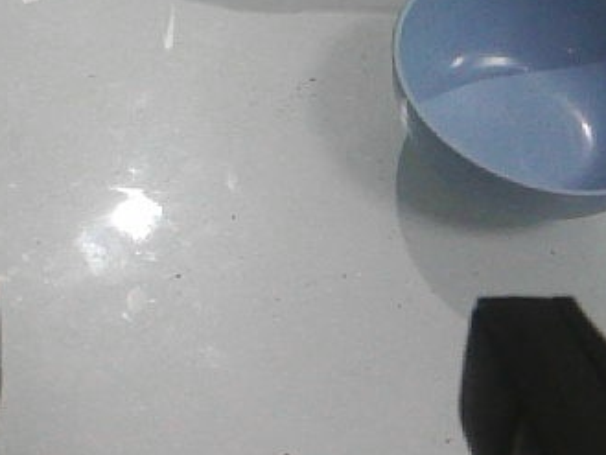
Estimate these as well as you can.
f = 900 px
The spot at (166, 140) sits 43 centimeters from the camera.
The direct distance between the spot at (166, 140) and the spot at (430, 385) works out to 16 centimeters.
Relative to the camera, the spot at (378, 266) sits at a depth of 40 centimeters.
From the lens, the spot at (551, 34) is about 45 centimeters away.
